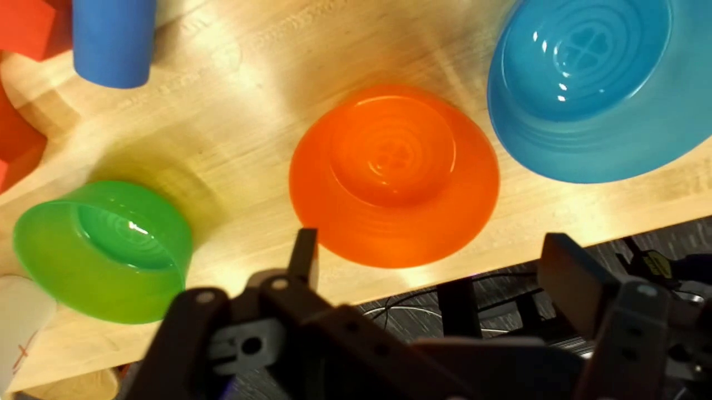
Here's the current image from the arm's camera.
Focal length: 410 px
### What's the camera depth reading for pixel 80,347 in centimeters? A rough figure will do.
Estimated at 42 cm.

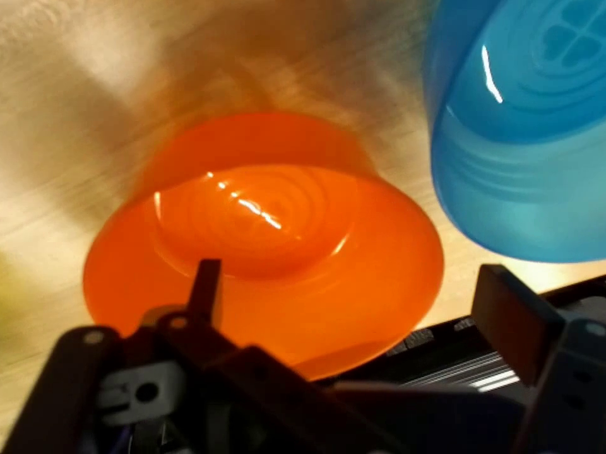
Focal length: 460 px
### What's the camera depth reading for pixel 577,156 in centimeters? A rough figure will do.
Estimated at 18 cm.

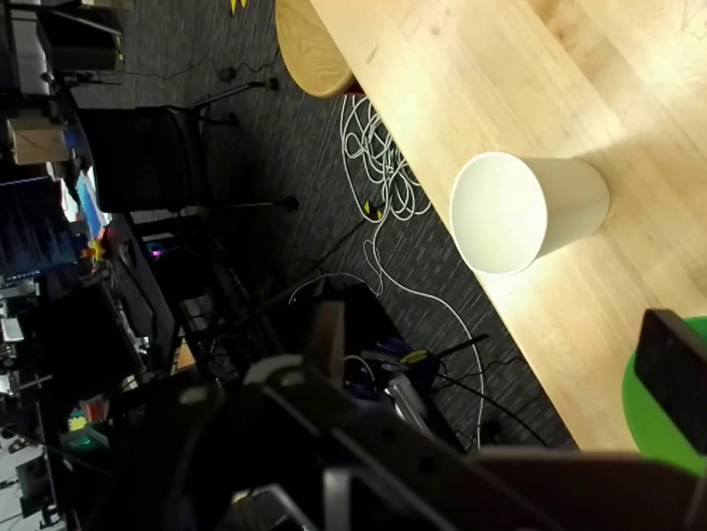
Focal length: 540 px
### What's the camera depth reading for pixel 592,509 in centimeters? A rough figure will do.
Estimated at 8 cm.

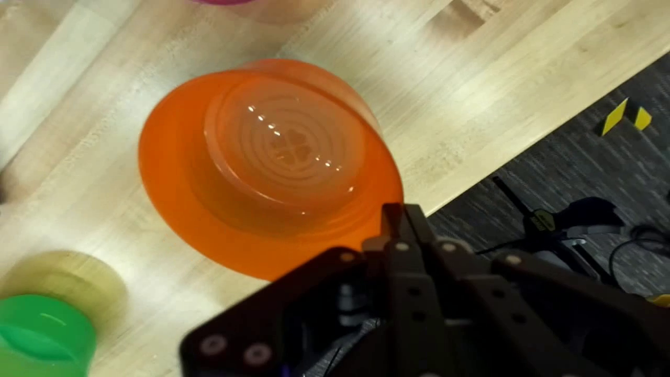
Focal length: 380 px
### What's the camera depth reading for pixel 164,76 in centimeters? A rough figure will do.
Estimated at 27 cm.

